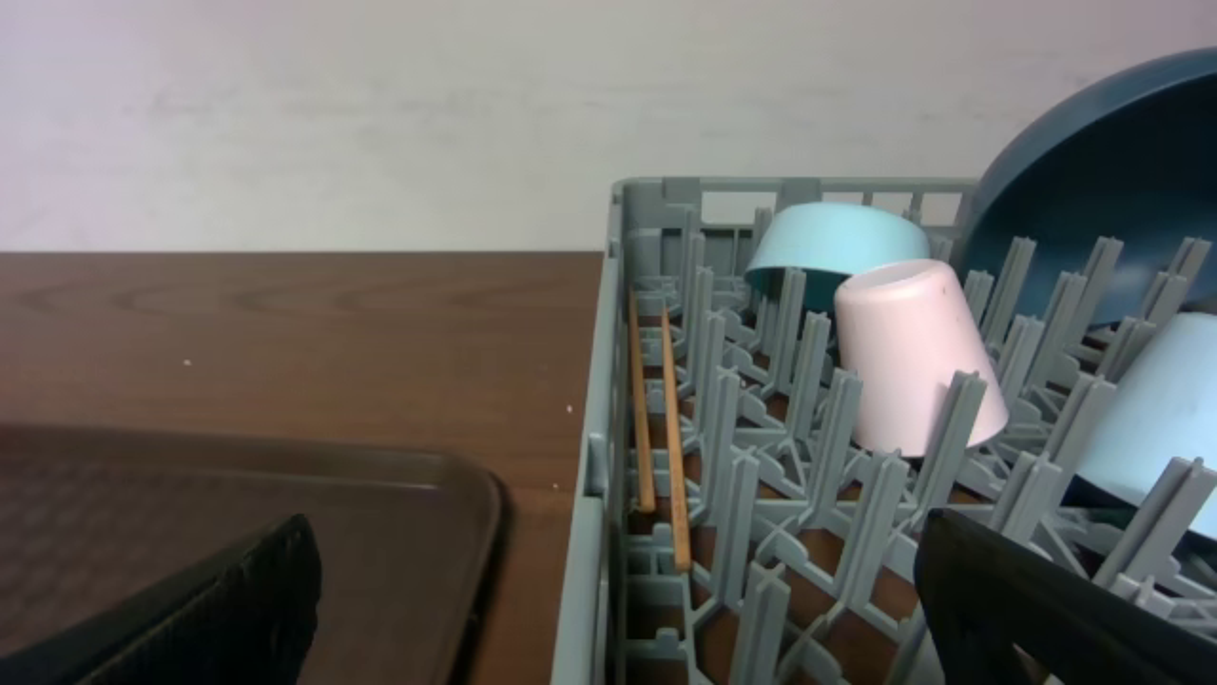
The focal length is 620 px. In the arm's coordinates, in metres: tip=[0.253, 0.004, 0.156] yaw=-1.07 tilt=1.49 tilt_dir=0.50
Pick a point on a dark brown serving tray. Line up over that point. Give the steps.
Dark brown serving tray: pixel (124, 503)
Where the gripper would land: below the image
Error right in the image: about -0.267 m
Error up in the image: about 0.178 m
Image right, in the arm's axes = (cos(yaw), sin(yaw)) = (cos(-1.07), sin(-1.07)) = (0.480, -0.877)
Image up, in the arm's axes = (-sin(yaw), cos(yaw)) = (0.877, 0.480)
Move = error right * image right + error up * image up = -0.267 * (0.480, -0.877) + 0.178 * (0.877, 0.480) = (0.028, 0.320) m
Target = tip + move = (0.253, 0.004) + (0.028, 0.320) = (0.281, 0.324) m
Length of the move = sqrt(0.028^2 + 0.320^2) = 0.321 m
Lined up to begin with (within 0.02 m)? 0.321 >= 0.02, so no
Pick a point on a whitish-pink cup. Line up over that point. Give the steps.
Whitish-pink cup: pixel (906, 326)
Where the gripper would land: below the image
Error right in the image: about 0.141 m
Error up in the image: about 0.194 m
Image right, in the arm's axes = (cos(yaw), sin(yaw)) = (cos(-1.07), sin(-1.07)) = (0.480, -0.877)
Image up, in the arm's axes = (-sin(yaw), cos(yaw)) = (0.877, 0.480)
Move = error right * image right + error up * image up = 0.141 * (0.480, -0.877) + 0.194 * (0.877, 0.480) = (0.238, -0.031) m
Target = tip + move = (0.253, 0.004) + (0.238, -0.031) = (0.491, -0.027) m
Length of the move = sqrt(0.238^2 + (-0.031)^2) = 0.240 m
Lined up to begin with (within 0.02 m)? 0.240 >= 0.02, so no
